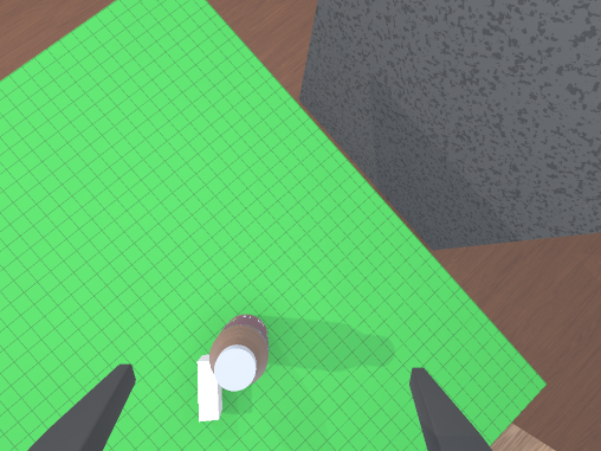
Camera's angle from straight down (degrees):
8 deg
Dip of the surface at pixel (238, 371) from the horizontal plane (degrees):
0 deg
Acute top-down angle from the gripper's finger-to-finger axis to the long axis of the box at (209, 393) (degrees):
86 deg
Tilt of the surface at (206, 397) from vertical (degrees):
90 deg
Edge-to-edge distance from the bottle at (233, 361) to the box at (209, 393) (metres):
0.006 metres
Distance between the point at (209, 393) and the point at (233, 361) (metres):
0.115 metres
